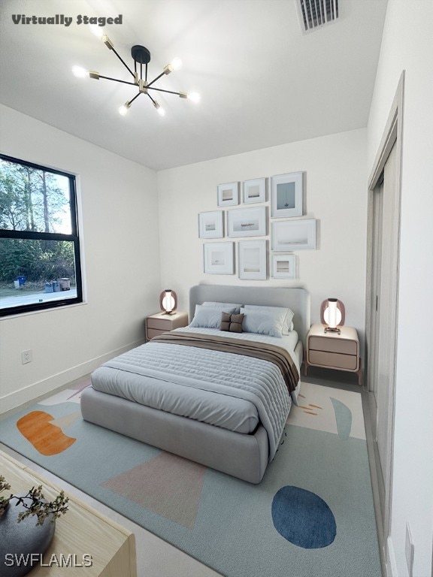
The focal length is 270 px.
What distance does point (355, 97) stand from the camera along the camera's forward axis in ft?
8.02

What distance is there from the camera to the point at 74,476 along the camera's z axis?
1782mm

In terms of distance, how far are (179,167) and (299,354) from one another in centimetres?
321

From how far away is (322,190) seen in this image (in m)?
3.29

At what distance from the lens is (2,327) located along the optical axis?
2.54 meters

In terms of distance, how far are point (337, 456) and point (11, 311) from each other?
10.2ft

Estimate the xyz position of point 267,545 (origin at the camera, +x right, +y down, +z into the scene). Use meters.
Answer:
(0.25, 1.27, 1.34)

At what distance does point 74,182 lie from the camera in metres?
3.24

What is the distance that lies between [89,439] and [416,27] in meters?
2.99

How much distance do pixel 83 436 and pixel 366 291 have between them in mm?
3089

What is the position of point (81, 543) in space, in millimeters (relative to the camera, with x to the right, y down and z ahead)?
(-505, 956, 1019)

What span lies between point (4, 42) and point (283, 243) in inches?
119

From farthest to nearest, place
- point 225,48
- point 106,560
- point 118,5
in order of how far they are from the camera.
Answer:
point 225,48, point 118,5, point 106,560

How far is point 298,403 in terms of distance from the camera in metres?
2.61

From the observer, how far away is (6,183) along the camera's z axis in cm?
260

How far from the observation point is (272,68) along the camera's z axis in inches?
81.0

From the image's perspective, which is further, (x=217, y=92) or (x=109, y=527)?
(x=217, y=92)

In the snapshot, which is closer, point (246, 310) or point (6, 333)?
point (6, 333)

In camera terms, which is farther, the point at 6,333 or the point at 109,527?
the point at 6,333

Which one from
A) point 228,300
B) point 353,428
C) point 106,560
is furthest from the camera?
point 228,300

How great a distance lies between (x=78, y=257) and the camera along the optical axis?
3.29 metres

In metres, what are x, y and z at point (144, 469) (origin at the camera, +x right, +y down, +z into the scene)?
(-0.49, 1.23, 1.84)

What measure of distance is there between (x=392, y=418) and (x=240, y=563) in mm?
982
